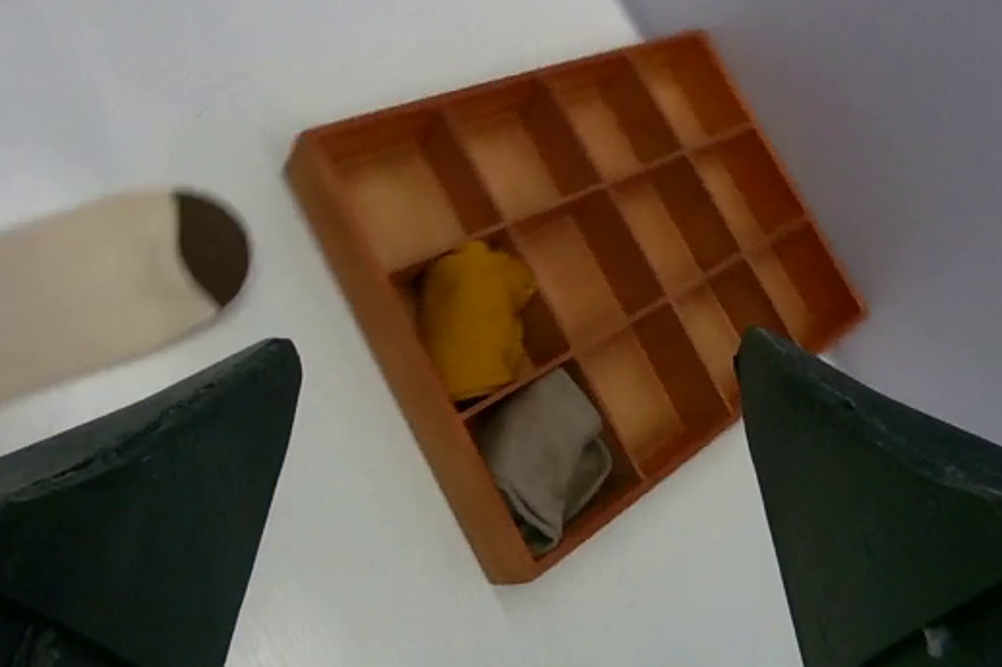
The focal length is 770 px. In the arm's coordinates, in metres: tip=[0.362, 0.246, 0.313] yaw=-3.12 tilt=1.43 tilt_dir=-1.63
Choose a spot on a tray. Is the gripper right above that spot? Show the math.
Tray: pixel (360, 132)
Spot straight below the gripper: (264, 560)
Gap right in the image ≈ 0.007 m
Gap up in the image ≈ 0.225 m
Image right, in the arm's axes = (cos(yaw), sin(yaw)) = (cos(-3.12), sin(-3.12)) = (-1.000, -0.022)
Image up, in the arm's axes = (-sin(yaw), cos(yaw)) = (0.022, -1.000)
Move = gap right × image right + gap up × image up = 0.007 × (-1.000, -0.022) + 0.225 × (0.022, -1.000) = (-0.002, -0.225) m
New position = tip + move = (0.362, 0.246) + (-0.002, -0.225) = (0.360, 0.021) m
Length of the move = √((-0.002)² + (-0.225)²) = 0.225 m
Lined up (within 0.02 m)? 0.225 ≥ 0.02, so no
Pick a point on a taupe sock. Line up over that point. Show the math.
Taupe sock: pixel (550, 451)
Spot straight below the gripper: (264, 560)
Gap right in the image ≈ 0.132 m
Gap up in the image ≈ 0.057 m
Image right, in the arm's axes = (cos(yaw), sin(yaw)) = (cos(-3.12), sin(-3.12)) = (-1.000, -0.022)
Image up, in the arm's axes = (-sin(yaw), cos(yaw)) = (0.022, -1.000)
Move = gap right × image right + gap up × image up = 0.132 × (-1.000, -0.022) + 0.057 × (0.022, -1.000) = (-0.131, -0.060) m
New position = tip + move = (0.362, 0.246) + (-0.131, -0.060) = (0.231, 0.186) m
Length of the move = √((-0.131)² + (-0.060)²) = 0.144 m
Lined up already (within 0.02 m)? 0.144 ≥ 0.02, so no
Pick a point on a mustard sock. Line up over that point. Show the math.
Mustard sock: pixel (469, 318)
Spot straight below the gripper: (264, 560)
Gap right in the image ≈ 0.080 m
Gap up in the image ≈ 0.122 m
Image right, in the arm's axes = (cos(yaw), sin(yaw)) = (cos(-3.12), sin(-3.12)) = (-1.000, -0.022)
Image up, in the arm's axes = (-sin(yaw), cos(yaw)) = (0.022, -1.000)
Move = gap right × image right + gap up × image up = 0.080 × (-1.000, -0.022) + 0.122 × (0.022, -1.000) = (-0.077, -0.124) m
New position = tip + move = (0.362, 0.246) + (-0.077, -0.124) = (0.285, 0.122) m
Length of the move = √((-0.077)² + (-0.124)²) = 0.146 m
Lined up already (within 0.02 m)? 0.146 ≥ 0.02, so no
